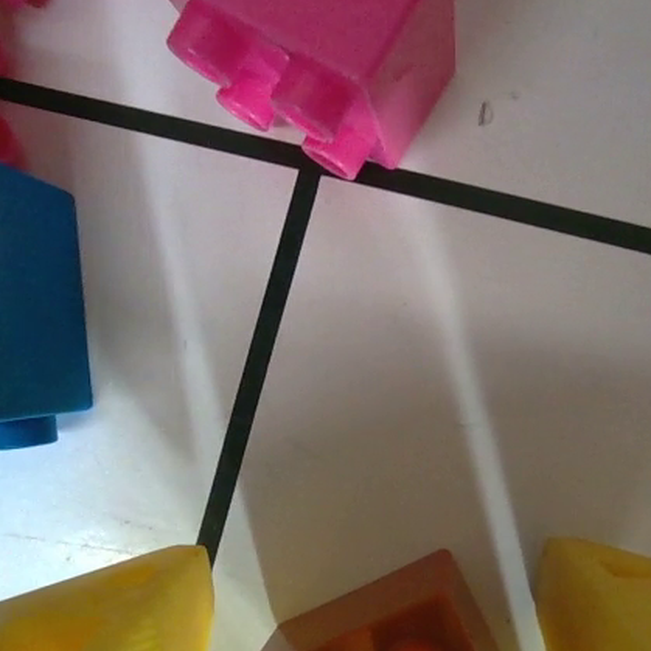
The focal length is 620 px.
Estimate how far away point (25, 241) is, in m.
0.09
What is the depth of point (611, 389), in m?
0.09
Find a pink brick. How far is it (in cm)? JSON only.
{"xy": [341, 55], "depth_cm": 6.8}
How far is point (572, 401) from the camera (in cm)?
9.3
